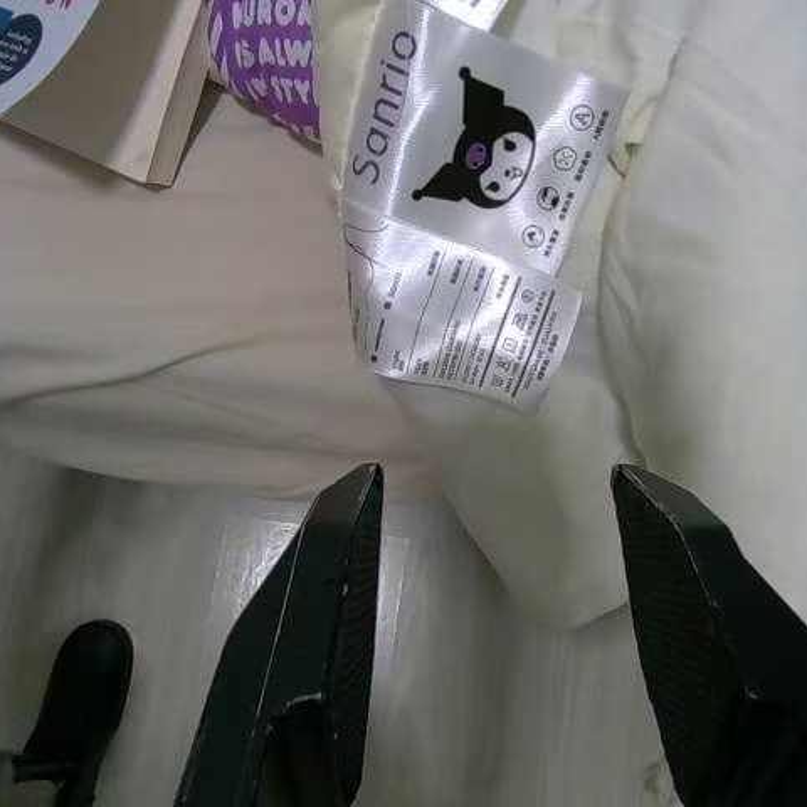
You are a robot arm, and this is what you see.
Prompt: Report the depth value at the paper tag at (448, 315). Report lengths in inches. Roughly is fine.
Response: 9 inches

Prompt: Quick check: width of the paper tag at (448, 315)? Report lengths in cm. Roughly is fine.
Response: 5 centimetres

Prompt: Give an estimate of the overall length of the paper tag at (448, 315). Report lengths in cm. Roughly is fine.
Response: 8 centimetres

